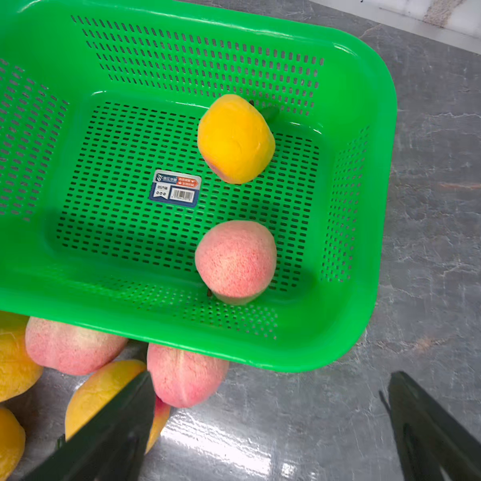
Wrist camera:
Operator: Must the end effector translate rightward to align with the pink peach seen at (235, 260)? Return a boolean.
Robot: false
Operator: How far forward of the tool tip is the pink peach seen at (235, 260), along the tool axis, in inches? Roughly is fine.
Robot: 5 in ahead.
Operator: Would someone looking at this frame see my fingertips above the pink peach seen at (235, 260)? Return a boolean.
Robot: False.
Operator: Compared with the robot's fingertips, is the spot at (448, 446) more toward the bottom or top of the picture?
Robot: The spot at (448, 446) is nearer the bottom of the picture than the robot's fingertips.
